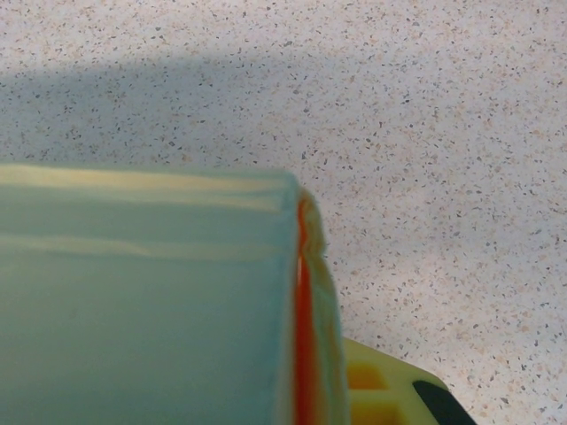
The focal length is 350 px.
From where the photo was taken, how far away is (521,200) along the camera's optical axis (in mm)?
232

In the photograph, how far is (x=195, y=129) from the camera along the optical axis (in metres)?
0.259

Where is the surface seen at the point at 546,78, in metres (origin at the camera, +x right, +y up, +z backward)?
(0.193, 0.102, -0.253)

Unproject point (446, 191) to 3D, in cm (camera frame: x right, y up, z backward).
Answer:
(11.1, 1.7, -23.7)

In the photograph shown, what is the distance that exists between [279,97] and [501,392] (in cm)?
24.3

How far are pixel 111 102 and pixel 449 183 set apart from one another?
0.260 m

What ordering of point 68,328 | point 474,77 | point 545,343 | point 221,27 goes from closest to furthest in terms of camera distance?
point 68,328, point 545,343, point 474,77, point 221,27

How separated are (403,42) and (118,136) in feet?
0.758

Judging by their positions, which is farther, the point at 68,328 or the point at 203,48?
the point at 203,48

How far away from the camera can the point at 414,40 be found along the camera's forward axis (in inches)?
10.52

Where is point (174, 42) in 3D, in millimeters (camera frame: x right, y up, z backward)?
(-90, 140, -279)

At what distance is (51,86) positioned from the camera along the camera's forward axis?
10.84 inches

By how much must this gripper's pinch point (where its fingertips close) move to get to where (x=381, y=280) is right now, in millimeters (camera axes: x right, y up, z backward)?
(61, -7, -132)

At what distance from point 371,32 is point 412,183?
0.128m

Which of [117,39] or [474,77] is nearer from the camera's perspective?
[474,77]

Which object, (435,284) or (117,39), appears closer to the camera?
(435,284)

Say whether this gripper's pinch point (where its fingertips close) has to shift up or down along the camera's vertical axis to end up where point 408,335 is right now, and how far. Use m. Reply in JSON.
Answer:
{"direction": "down", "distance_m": 0.040}

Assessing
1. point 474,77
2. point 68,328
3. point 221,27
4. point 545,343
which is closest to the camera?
point 68,328

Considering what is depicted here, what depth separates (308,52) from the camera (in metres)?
0.269

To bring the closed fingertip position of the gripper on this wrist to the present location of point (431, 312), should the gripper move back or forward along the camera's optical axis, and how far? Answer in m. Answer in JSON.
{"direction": "forward", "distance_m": 0.125}

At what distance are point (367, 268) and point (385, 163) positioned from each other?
0.076 metres

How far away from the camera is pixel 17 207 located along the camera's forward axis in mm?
222

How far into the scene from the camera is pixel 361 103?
25.7 centimetres

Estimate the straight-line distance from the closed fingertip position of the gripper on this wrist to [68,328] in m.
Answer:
0.137

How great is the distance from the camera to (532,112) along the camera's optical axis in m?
0.247

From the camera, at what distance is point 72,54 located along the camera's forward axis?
0.282 m

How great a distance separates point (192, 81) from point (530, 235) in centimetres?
26.5
